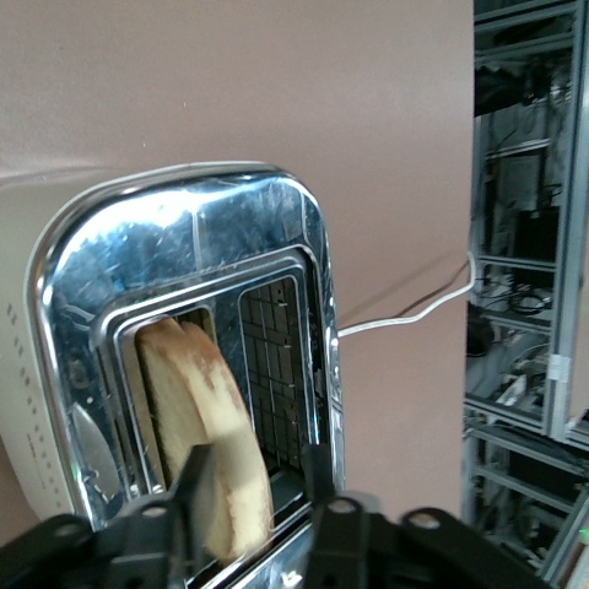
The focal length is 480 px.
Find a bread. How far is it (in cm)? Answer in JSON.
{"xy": [205, 430], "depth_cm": 18.8}
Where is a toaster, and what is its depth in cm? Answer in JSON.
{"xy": [168, 255], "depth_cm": 18.3}
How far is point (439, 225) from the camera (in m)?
0.671
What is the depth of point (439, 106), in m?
0.619
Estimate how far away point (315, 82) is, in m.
0.464
